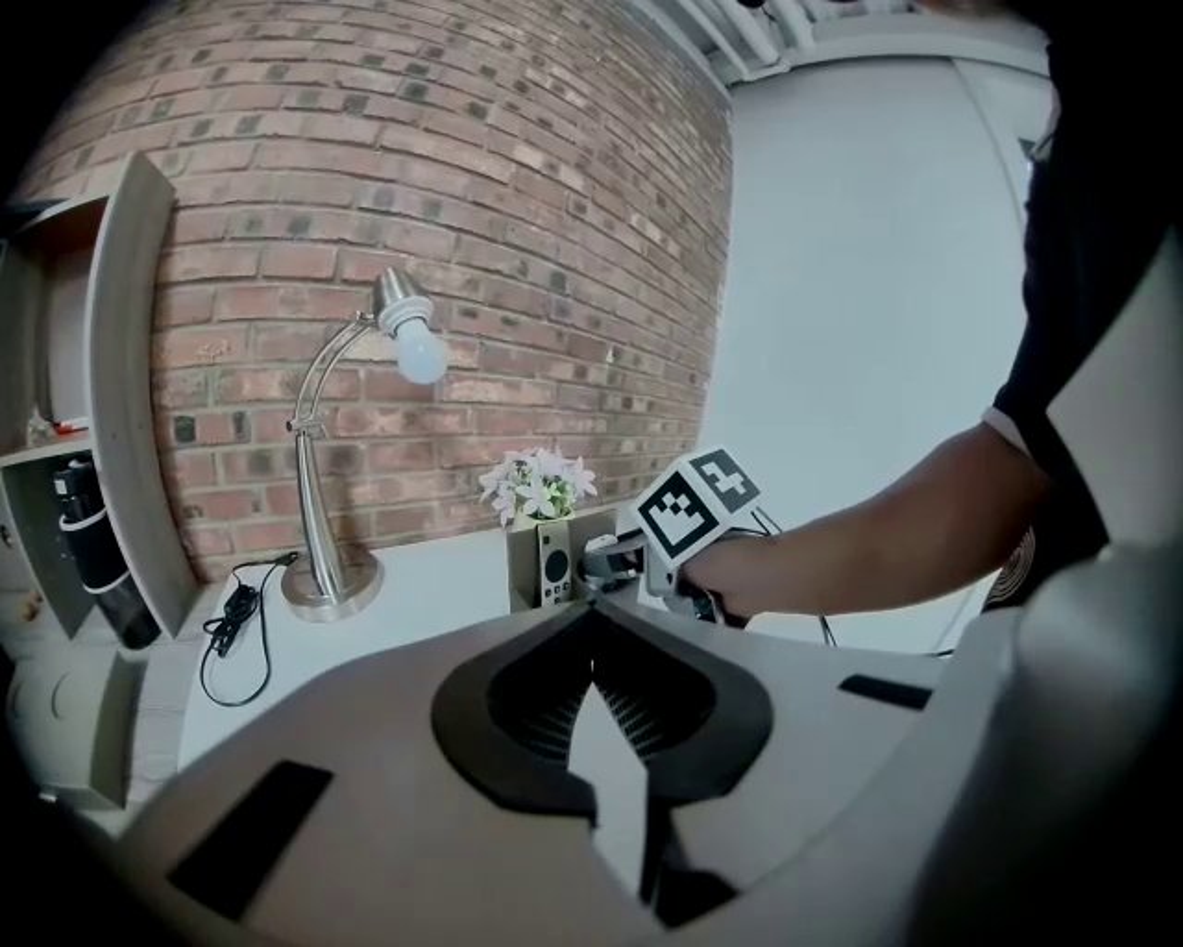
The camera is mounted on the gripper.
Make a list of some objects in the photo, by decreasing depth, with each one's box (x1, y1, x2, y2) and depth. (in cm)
- white artificial flower: [569, 457, 597, 498], 48.2 cm
- white artificial flower: [492, 485, 516, 527], 47.1 cm
- white artificial flower: [505, 451, 538, 472], 46.7 cm
- white artificial flower: [536, 449, 567, 477], 45.1 cm
- white artificial flower: [516, 474, 555, 518], 43.3 cm

